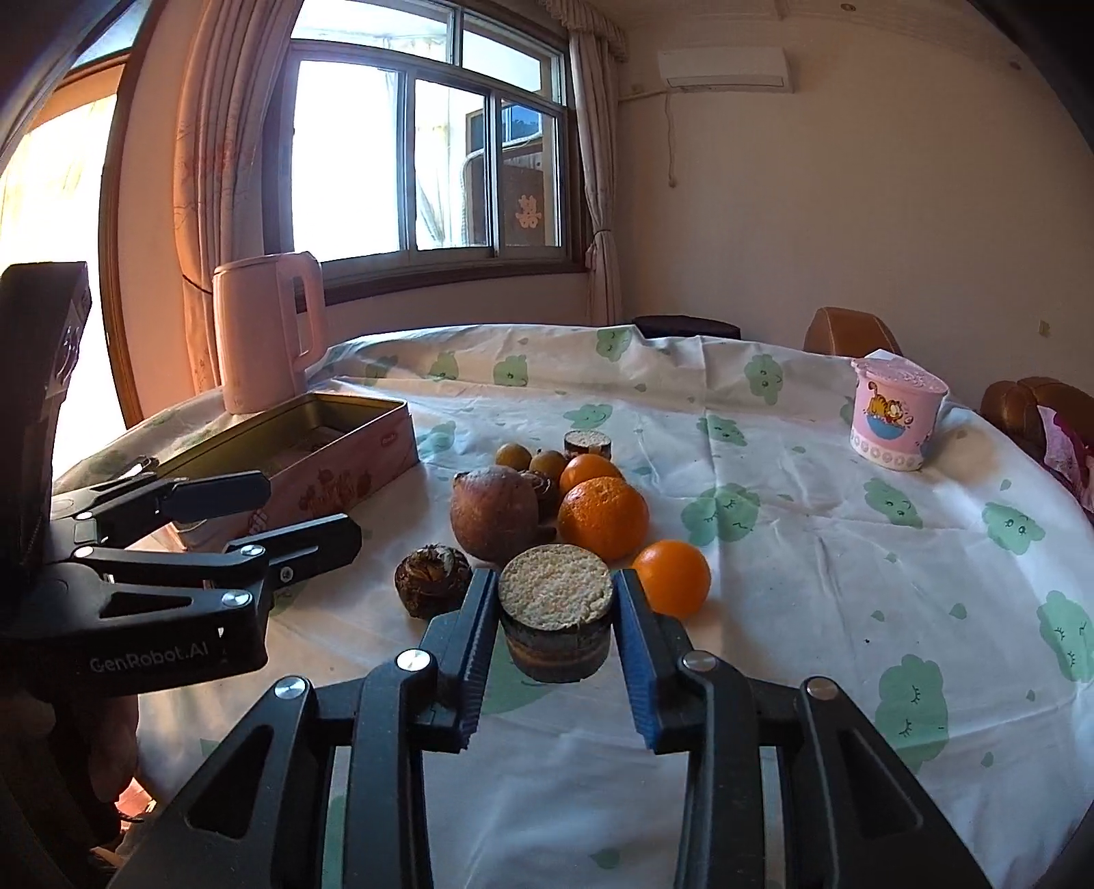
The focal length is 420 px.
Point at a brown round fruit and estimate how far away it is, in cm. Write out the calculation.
Pixel: (496, 507)
Edges: (450, 515), (537, 515)
Size in the image = 537 − 450 = 87 px
Physical size ≈ 4.3 cm
Depth = focal length × physical size ÷ size in the image = 420 × 4.3 ÷ 87 = 20.8 cm
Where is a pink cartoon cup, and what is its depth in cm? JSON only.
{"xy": [898, 399], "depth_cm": 26.3}
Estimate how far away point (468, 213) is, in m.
1.66
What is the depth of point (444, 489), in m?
0.28
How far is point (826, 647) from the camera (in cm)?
14.6
